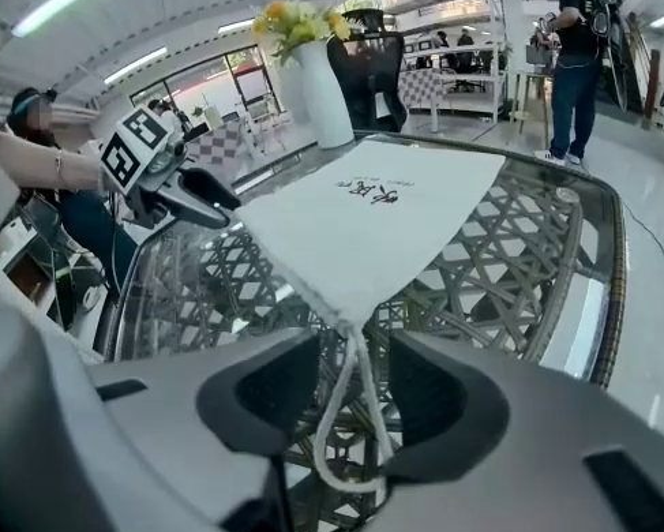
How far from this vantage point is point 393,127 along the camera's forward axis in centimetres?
112.8

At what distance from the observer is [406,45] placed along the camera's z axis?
1924 millimetres

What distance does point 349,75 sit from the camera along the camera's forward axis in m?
0.885

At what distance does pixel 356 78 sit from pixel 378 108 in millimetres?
232

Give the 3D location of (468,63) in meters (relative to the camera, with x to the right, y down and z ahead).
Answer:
(2.134, -3.180, 1.856)

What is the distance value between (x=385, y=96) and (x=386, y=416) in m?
1.471

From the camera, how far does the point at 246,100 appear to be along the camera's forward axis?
4180 millimetres

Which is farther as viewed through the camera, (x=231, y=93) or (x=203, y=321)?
(x=231, y=93)

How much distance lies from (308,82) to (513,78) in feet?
10.687

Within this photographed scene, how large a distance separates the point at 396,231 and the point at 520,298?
0.403 feet

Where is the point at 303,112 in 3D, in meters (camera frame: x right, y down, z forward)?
(-0.889, -4.109, 4.639)

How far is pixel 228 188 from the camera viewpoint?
0.964 feet

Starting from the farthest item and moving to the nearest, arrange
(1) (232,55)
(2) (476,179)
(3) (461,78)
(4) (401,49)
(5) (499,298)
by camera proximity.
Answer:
(1) (232,55)
(3) (461,78)
(4) (401,49)
(2) (476,179)
(5) (499,298)

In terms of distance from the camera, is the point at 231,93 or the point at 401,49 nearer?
the point at 401,49

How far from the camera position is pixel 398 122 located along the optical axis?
1.108 m

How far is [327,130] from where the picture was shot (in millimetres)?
403

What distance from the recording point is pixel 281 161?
1.519 ft

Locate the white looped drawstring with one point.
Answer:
[349, 482]
